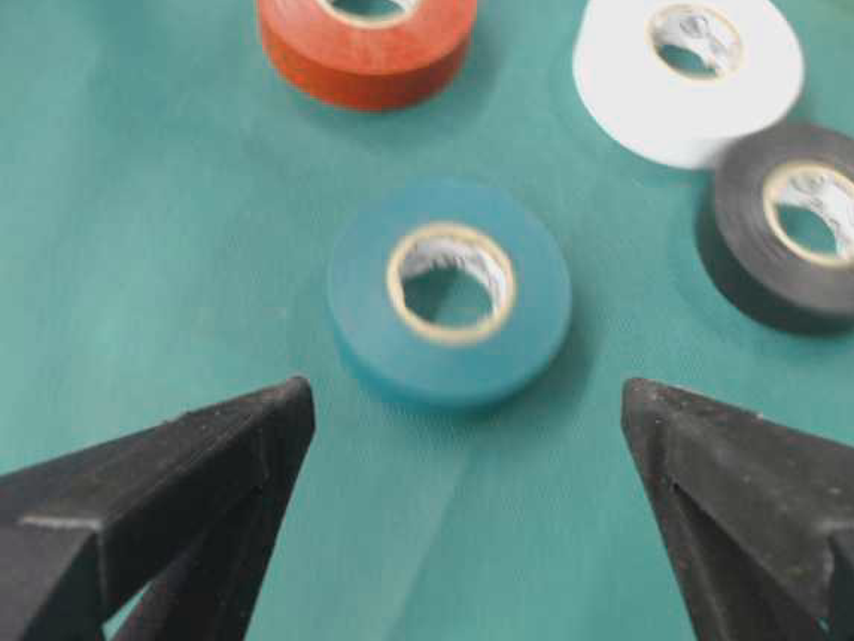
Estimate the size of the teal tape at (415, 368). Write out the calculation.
Physical size ≈ 7.1 cm
Edges: (328, 295), (571, 295)
Size in pixels = 571 - 328 = 243 px
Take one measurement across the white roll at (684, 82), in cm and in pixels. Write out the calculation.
Physical size ≈ 7.7 cm
Edges: (576, 82), (802, 82)
Size in pixels = 802 - 576 = 226 px
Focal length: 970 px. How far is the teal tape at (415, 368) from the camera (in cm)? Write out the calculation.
Depth = focal length × physical size / size in pixels = 970 × 7.1 / 243 = 28.3 cm
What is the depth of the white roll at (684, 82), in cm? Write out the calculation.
Depth = focal length × physical size / size in pixels = 970 × 7.7 / 226 = 33.0 cm
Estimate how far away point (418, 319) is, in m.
0.276
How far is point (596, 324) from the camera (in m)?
0.305
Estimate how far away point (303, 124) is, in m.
0.321
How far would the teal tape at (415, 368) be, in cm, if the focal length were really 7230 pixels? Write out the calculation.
Depth = focal length × physical size / size in pixels = 7230 × 7.1 / 243 = 211.2 cm
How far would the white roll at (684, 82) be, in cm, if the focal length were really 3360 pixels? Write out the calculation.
Depth = focal length × physical size / size in pixels = 3360 × 7.7 / 226 = 114.5 cm
